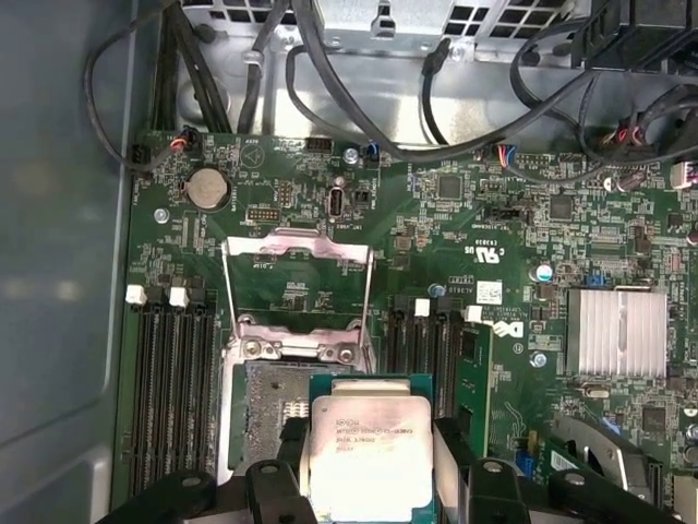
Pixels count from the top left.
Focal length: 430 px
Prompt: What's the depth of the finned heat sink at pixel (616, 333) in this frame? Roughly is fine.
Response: 21 centimeters.

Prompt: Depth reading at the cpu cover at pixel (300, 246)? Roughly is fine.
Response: 22 centimeters.

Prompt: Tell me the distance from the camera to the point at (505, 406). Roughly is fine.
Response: 22 centimeters.

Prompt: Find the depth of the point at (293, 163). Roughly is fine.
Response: 22 centimeters.

